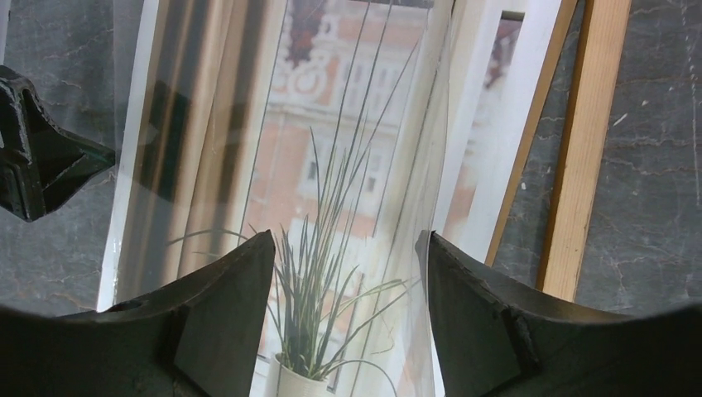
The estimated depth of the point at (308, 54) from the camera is 10 inches.
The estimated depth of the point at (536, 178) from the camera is 8 inches.
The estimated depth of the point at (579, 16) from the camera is 8 inches.
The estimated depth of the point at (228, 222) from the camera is 11 inches.
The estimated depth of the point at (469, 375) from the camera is 4 inches.
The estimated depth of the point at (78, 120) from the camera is 13 inches.
